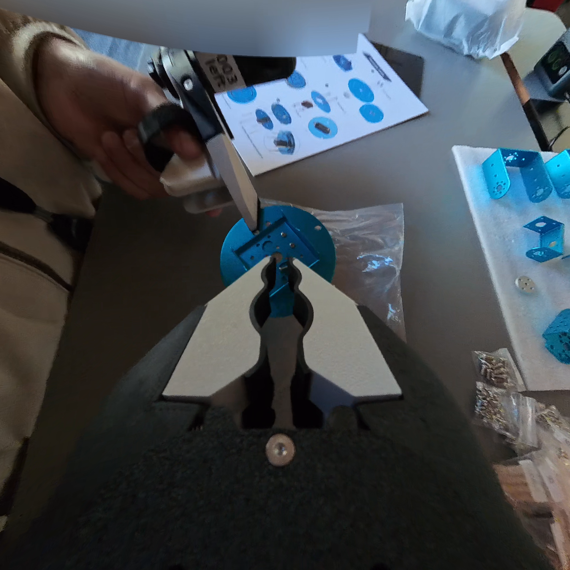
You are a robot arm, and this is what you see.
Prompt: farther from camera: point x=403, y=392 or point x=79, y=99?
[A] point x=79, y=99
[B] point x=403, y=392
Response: [A] point x=79, y=99

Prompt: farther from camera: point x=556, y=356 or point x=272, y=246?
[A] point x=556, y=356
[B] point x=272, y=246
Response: [A] point x=556, y=356

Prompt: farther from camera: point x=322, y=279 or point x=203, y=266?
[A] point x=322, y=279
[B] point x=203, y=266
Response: [B] point x=203, y=266

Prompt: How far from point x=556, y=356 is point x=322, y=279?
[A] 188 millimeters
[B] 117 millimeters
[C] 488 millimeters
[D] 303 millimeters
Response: [D] 303 millimeters

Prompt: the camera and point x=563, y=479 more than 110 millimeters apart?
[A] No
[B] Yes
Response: [B] Yes

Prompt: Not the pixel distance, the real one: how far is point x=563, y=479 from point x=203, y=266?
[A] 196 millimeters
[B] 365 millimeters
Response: [B] 365 millimeters

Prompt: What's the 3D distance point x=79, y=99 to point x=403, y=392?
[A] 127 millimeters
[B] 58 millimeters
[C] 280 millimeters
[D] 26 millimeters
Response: [C] 280 millimeters

